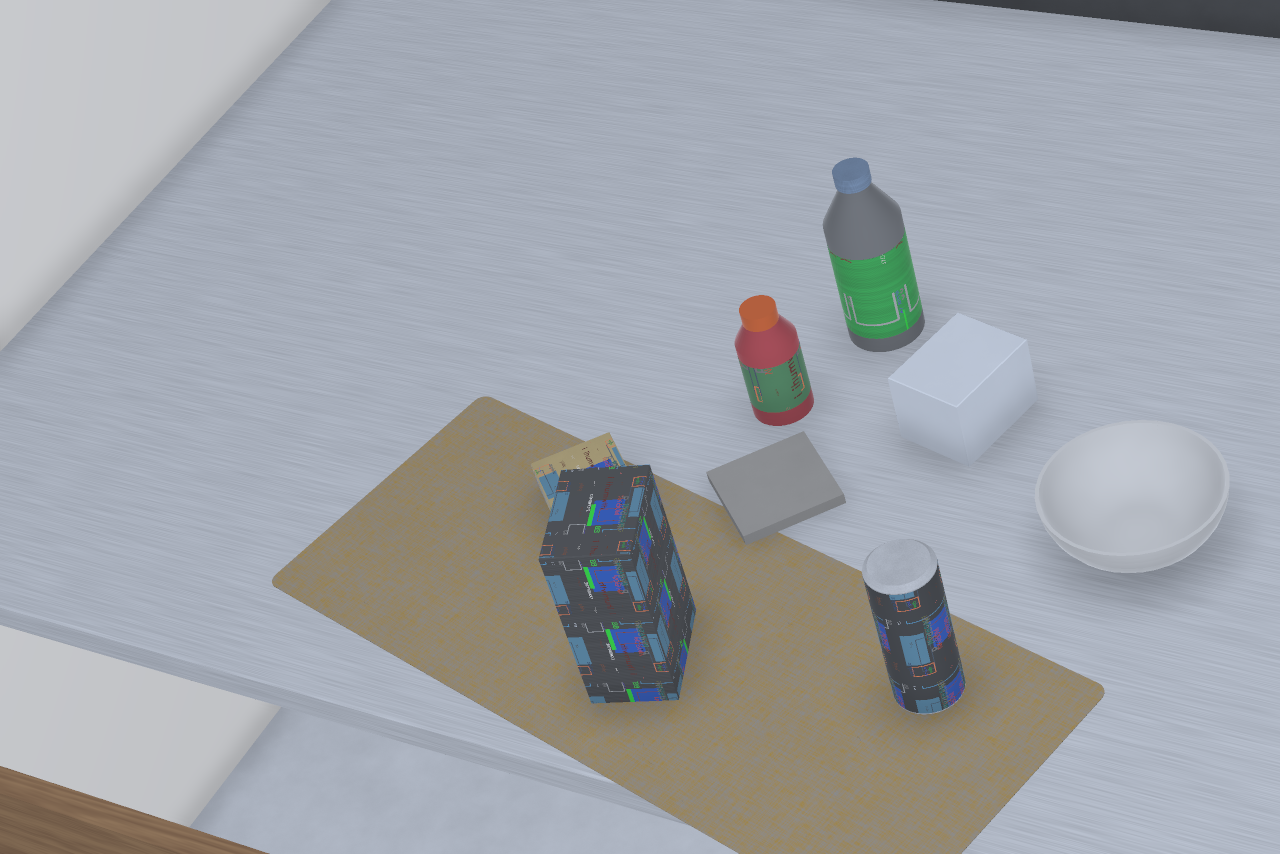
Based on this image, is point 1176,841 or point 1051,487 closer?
point 1176,841

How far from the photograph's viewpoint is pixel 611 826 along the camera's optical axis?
2.822 meters

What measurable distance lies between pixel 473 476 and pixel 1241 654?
2.195ft

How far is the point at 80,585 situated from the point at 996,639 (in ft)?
2.577

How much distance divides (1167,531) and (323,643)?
2.181 ft

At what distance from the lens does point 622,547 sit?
6.429 feet

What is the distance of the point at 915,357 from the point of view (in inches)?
85.72

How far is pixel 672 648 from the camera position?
6.714 feet

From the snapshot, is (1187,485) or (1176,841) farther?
(1187,485)

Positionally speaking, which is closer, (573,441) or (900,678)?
(900,678)

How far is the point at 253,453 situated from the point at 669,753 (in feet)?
1.827

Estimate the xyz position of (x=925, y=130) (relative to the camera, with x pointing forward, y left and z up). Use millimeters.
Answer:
(2503, -259, 269)

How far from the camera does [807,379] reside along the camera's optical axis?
2247 mm

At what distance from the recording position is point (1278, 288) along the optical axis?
2235 mm

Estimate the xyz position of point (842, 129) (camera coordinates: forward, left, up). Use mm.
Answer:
(2534, -186, 273)

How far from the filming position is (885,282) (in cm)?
224.4

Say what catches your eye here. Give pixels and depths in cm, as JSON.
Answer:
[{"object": "bowl", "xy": [1133, 495], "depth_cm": 209.4}, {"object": "box", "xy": [963, 388], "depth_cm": 213.7}]

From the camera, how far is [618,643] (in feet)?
6.630
